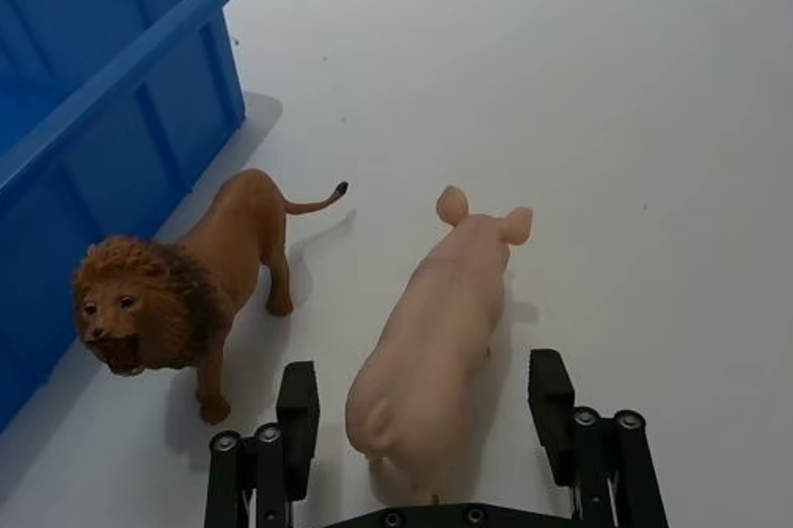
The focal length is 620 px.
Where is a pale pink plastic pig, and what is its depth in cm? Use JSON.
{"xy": [410, 399], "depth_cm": 15.0}
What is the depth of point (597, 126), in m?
0.288
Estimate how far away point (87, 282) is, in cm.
14.2
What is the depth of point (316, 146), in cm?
28.5
